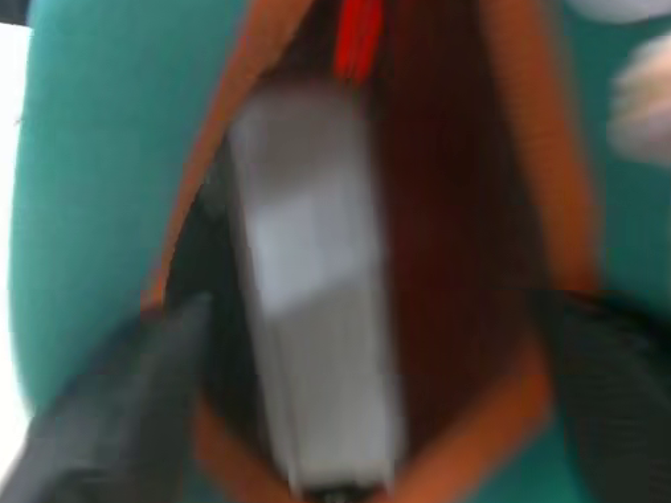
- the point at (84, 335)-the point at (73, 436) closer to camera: The point at (73, 436).
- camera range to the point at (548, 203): 3.4 inches.
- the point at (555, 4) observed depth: 3.1 inches.
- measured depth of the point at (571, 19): 3.1 inches.
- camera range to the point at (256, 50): 3.0 inches.
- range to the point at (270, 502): 4.4 inches.
